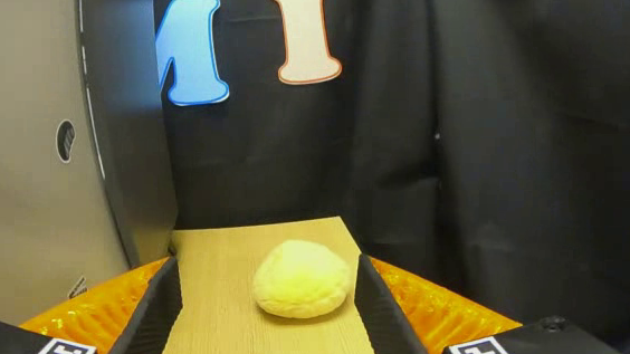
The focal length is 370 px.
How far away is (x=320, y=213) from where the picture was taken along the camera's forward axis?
993mm

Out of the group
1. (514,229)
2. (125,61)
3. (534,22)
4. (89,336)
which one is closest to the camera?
(89,336)

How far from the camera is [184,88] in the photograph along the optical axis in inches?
29.57

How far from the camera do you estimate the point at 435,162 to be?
1.001 m

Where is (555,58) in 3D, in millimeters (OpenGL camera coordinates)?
(576, 273, -656)

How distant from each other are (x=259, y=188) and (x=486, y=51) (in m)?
0.713

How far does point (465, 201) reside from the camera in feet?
3.109

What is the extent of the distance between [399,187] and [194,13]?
75.8 centimetres

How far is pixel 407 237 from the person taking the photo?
1.063 m

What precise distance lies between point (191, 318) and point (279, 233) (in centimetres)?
37.4

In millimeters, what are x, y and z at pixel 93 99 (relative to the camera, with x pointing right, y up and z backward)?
(-239, 87, -324)

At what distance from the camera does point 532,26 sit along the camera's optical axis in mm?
673

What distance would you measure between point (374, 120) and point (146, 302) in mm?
890

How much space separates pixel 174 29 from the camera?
707 millimetres

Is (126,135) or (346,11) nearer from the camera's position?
(126,135)

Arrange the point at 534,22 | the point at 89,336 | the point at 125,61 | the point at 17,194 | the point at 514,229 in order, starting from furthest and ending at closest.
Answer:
the point at 514,229, the point at 534,22, the point at 125,61, the point at 17,194, the point at 89,336

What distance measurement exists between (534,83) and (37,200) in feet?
3.107

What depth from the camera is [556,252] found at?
0.758 meters

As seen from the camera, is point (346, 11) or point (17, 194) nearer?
point (17, 194)

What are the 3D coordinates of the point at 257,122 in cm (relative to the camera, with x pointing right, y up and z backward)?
(-14.0, 15.1, -85.6)

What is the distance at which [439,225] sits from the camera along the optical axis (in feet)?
3.425

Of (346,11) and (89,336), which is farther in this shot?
(346,11)

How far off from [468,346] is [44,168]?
0.320 metres
